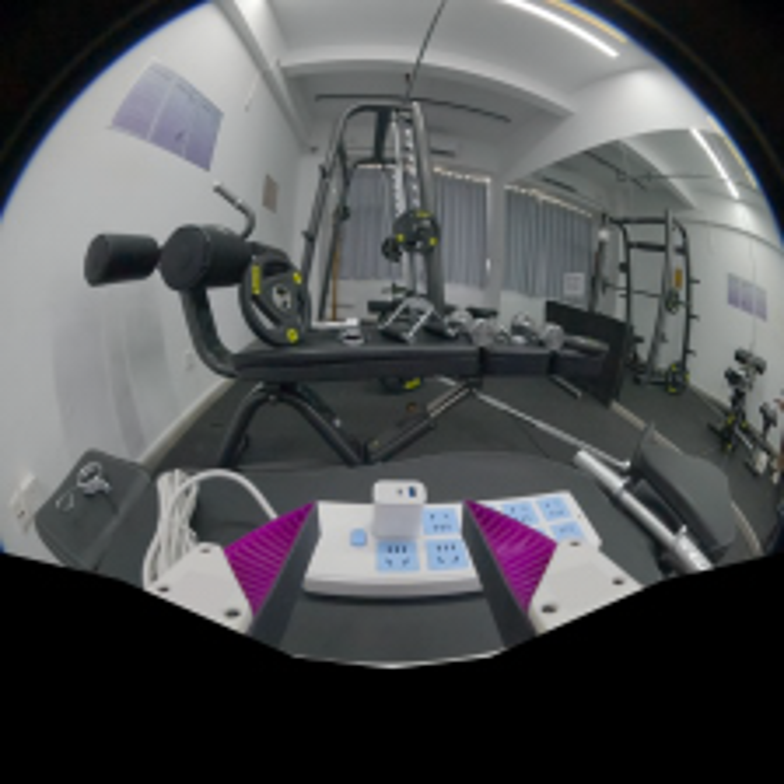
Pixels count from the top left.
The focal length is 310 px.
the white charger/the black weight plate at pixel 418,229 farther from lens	The black weight plate
